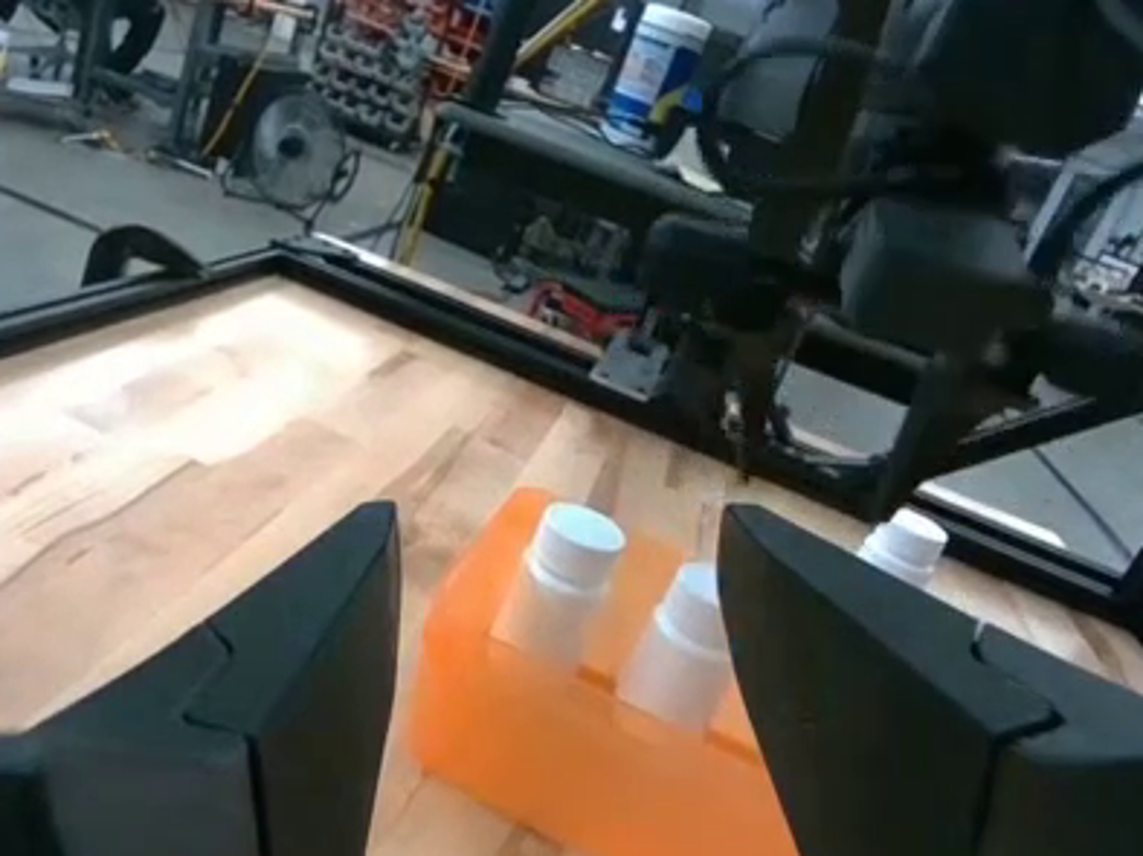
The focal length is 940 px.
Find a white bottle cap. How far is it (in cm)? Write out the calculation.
Location: (575, 546)
Edge pixels: (538, 526), (613, 563)
Apparent size = sqrt((613 - 538)**2 + (563 - 526)**2) = 84 px
Physical size ~ 3.5 cm
Distance = focal length * physical size / apparent size = 940 * 3.5 / 84 = 39.2 cm
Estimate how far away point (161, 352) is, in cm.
57.1
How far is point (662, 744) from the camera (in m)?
0.299
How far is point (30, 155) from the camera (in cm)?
335.6
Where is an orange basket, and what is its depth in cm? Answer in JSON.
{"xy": [648, 793], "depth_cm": 30.6}
